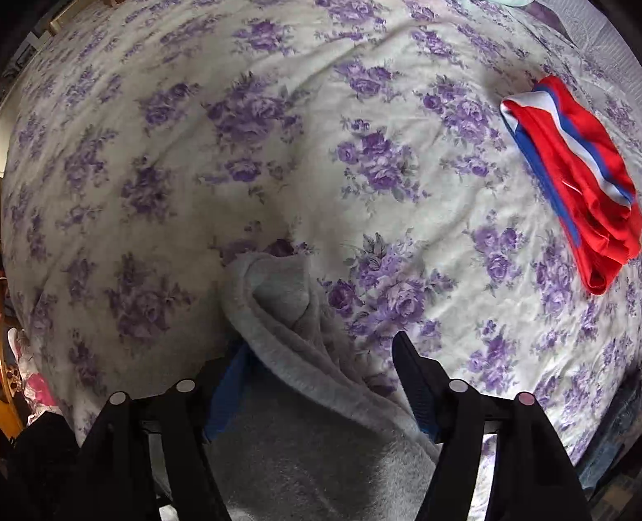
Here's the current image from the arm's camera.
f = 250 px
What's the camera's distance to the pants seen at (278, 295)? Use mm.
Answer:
Approximately 121 millimeters.
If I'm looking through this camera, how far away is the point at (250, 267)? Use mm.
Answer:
It's 116 millimeters away.
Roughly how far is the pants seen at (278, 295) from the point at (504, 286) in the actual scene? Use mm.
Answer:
152 millimeters
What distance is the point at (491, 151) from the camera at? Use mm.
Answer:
Close to 154 millimeters.
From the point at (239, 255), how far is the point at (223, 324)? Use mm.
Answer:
Roughly 42 millimeters in a straight line.
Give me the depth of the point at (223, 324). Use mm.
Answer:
Its depth is about 126 millimeters.
